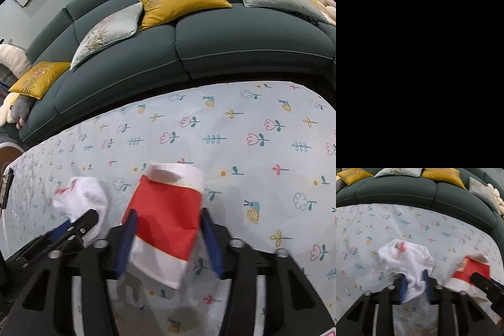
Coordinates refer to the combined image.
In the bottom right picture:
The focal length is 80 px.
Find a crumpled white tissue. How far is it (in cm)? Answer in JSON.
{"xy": [406, 260], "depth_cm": 11.3}
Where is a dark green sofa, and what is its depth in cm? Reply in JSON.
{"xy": [401, 190], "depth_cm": 44.5}
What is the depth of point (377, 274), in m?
0.121
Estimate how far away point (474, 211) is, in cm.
45.6
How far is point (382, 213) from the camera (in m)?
0.181
